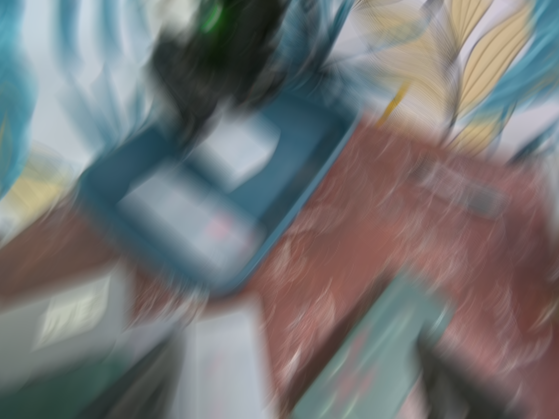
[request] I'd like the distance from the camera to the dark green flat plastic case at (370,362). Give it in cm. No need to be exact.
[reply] 23
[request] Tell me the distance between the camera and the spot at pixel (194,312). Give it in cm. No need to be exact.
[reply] 29
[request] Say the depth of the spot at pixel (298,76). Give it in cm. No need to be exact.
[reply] 57
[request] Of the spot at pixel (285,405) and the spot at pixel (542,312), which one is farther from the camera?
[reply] spot at pixel (542,312)
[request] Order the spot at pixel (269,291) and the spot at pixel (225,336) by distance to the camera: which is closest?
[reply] spot at pixel (225,336)
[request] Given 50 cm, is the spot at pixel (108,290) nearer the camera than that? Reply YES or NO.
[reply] YES
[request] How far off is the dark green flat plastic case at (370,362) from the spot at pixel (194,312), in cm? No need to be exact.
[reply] 20
